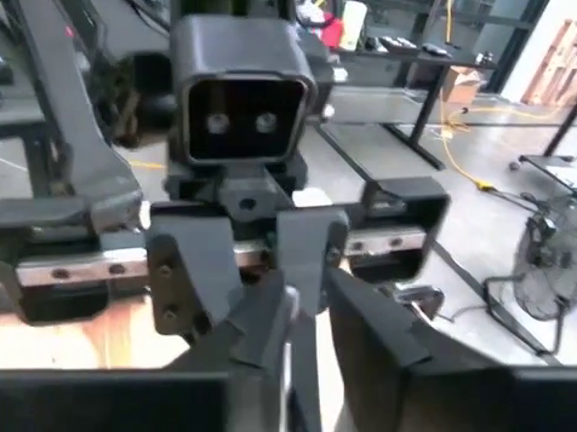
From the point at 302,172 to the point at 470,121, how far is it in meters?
4.528

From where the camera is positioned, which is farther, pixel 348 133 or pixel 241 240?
pixel 348 133

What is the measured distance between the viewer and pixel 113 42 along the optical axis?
245 millimetres

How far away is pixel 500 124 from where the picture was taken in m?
4.278

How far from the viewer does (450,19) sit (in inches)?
159.69

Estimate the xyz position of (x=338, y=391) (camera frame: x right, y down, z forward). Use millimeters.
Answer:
(54, 191, 427)

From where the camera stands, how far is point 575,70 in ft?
15.302

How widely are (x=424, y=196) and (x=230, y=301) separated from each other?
9.2cm

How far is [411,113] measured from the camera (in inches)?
158.00

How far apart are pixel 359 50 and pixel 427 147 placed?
56.58 inches

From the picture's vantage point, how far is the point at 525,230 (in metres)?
1.876

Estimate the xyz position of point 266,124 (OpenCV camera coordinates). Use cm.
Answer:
(-0.9, -3.6, 15.2)

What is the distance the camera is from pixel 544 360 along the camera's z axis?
1676mm

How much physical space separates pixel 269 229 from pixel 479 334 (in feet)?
6.070

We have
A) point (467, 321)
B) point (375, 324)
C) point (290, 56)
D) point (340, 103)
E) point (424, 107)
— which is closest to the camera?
point (375, 324)

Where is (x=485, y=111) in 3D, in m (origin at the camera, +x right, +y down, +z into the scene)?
(2.259, -1.199, 4.566)

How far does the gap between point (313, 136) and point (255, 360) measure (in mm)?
3212

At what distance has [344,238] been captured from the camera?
0.154 meters

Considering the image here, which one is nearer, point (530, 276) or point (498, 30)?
point (530, 276)

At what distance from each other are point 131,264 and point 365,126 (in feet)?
11.730

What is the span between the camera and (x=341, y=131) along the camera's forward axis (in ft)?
10.959

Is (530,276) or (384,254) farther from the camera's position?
(530,276)

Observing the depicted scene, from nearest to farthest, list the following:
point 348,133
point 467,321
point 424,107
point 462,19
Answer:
point 467,321
point 424,107
point 348,133
point 462,19
